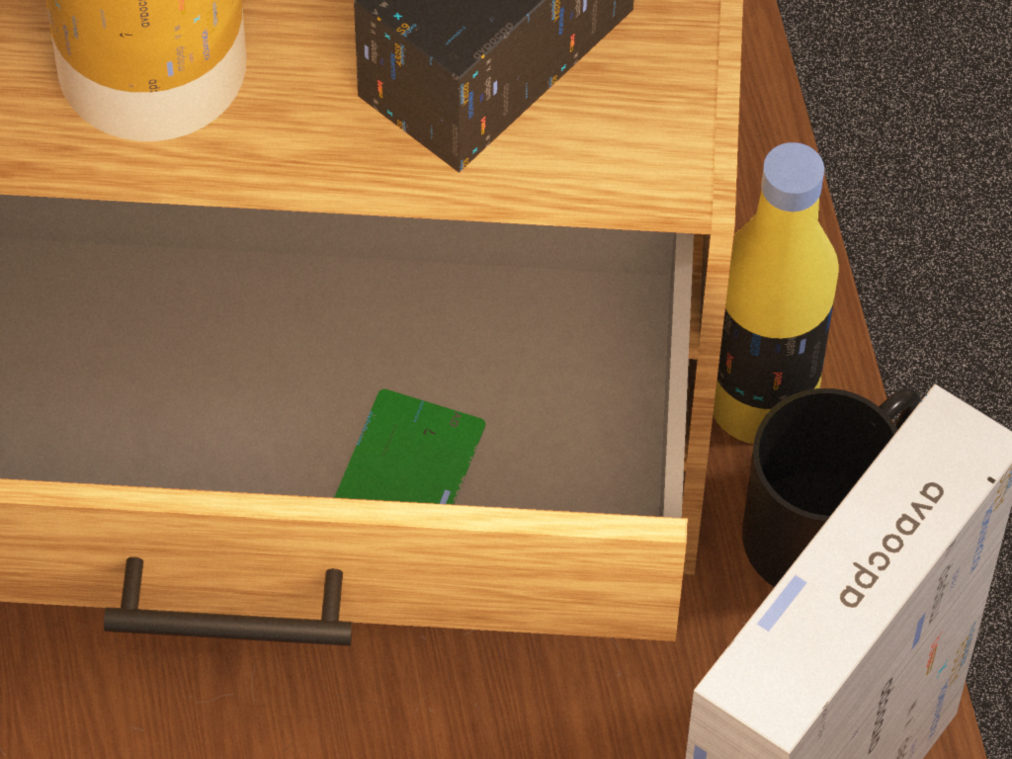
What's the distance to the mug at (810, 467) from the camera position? 6.8 ft
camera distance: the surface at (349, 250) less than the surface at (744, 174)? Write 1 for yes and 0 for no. 1
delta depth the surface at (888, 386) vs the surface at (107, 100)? 3.7 ft
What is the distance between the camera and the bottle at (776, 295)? 6.5 ft
